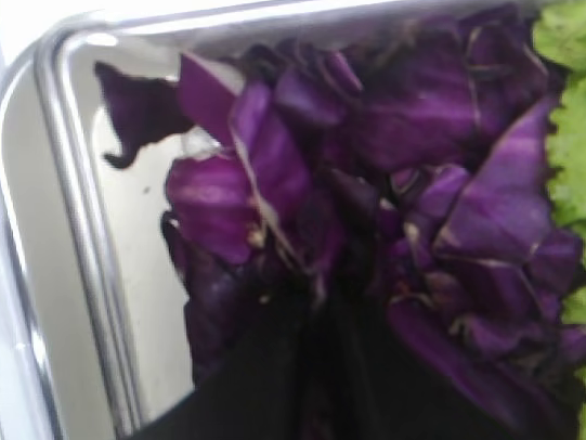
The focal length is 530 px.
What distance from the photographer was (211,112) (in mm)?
115

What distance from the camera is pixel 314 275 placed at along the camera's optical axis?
0.375 feet

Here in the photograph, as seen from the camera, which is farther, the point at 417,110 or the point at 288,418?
the point at 417,110

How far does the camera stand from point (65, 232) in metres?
0.14

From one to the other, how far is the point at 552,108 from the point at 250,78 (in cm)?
6.2

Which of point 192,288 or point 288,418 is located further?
point 192,288

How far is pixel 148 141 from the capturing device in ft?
0.37

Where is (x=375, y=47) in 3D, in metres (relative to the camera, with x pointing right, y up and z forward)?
(0.015, 0.032, 0.098)

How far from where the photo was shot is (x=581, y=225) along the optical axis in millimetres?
113

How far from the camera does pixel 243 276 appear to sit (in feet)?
0.40

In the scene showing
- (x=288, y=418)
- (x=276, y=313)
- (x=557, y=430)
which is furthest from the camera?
(x=557, y=430)

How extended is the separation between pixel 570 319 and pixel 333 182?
6.7cm

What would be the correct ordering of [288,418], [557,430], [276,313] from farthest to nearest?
[557,430] > [276,313] > [288,418]

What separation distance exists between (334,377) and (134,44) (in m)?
0.07

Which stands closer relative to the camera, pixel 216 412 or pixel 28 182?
pixel 216 412

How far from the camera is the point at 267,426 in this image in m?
0.07

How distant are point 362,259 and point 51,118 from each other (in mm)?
68

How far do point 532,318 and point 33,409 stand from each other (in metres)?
0.14

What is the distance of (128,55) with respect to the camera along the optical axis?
103 millimetres

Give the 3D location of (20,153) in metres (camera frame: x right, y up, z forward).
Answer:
(-0.062, 0.015, 0.124)

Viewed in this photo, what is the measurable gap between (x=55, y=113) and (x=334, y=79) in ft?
0.16

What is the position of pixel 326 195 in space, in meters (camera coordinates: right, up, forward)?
(0.007, 0.005, 0.114)

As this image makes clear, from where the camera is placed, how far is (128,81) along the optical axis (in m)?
0.11
